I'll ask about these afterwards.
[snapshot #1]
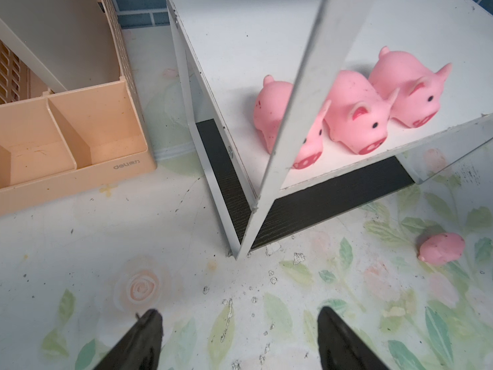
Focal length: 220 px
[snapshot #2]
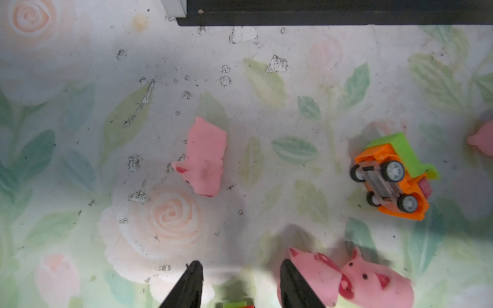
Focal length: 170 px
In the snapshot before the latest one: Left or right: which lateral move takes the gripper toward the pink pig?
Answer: right
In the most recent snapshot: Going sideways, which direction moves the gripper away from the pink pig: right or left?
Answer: left
